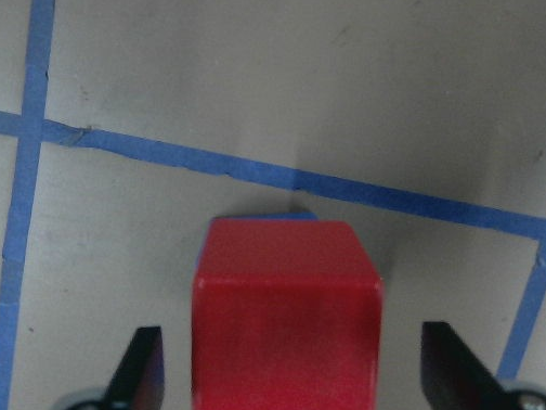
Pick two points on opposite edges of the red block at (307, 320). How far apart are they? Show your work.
Physical size ≈ 4.7 cm
Edges: (192, 319), (379, 322)
Size in pixels = √((379 − 192)² + (322 − 319)²) = 187 px
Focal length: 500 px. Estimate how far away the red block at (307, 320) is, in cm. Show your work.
Depth = focal length × physical size / size in pixels = 500 × 4.7 / 187 = 12.6 cm
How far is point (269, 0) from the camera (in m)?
0.207
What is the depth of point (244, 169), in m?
0.221
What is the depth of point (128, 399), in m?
0.112
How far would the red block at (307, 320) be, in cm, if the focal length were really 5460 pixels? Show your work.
Depth = focal length × physical size / size in pixels = 5460 × 4.7 / 187 = 137.2 cm
